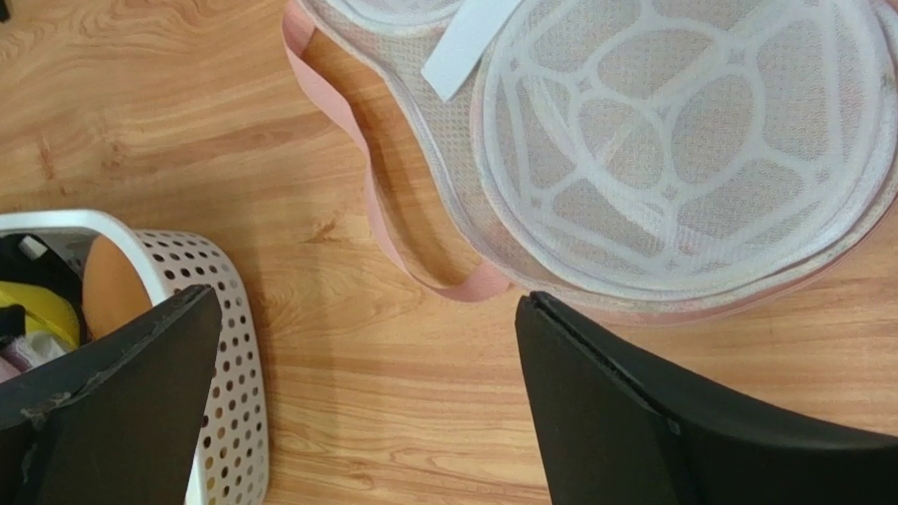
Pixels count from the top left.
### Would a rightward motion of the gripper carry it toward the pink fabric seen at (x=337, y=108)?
no

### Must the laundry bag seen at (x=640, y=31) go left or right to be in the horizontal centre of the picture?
left

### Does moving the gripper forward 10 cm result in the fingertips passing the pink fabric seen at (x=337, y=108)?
no

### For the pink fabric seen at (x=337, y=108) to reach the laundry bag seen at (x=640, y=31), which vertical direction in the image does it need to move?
up

